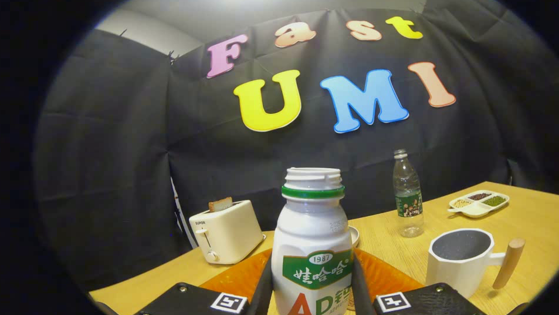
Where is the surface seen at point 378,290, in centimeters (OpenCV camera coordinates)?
(4.6, 7.6, 6.5)

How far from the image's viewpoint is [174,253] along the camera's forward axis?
2.387 feet

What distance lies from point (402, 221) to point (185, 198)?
0.935m

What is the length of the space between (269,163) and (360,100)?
484 millimetres

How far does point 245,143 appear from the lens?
823mm

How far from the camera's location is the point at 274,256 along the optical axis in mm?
102

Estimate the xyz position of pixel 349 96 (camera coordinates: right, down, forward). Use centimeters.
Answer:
(28.3, -30.4, 73.7)

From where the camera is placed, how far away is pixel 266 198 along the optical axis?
0.777 meters

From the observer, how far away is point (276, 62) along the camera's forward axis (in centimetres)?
84.7

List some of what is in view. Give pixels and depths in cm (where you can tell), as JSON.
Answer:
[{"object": "clear water bottle", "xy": [407, 195]}, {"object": "orange coaster", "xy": [228, 281], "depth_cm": 8.5}, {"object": "wooden table", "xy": [527, 219]}, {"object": "white juice bottle", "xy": [313, 260], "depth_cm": 8.6}, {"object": "cream toaster", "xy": [227, 231], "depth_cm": 38.6}, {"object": "white cup", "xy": [460, 257]}]

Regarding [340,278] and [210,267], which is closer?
[340,278]

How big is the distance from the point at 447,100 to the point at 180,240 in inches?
59.34

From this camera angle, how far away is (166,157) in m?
0.899

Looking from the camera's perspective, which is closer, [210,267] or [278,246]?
[278,246]

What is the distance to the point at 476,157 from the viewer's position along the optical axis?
52.7cm

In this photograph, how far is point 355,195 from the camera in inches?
27.13

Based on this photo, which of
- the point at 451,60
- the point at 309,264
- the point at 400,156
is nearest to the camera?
the point at 309,264

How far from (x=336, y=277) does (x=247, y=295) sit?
53mm
